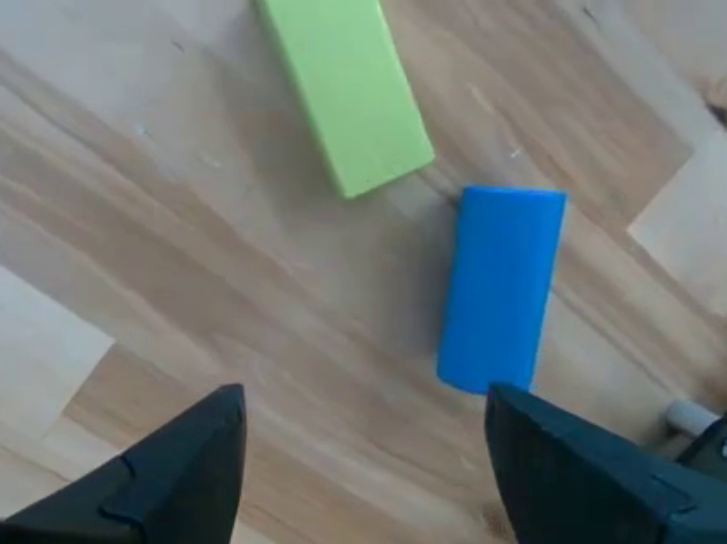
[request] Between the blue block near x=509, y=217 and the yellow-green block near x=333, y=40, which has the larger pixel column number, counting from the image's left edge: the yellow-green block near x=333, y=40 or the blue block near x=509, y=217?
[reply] the blue block
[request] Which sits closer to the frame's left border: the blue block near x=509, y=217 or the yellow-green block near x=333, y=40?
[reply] the yellow-green block
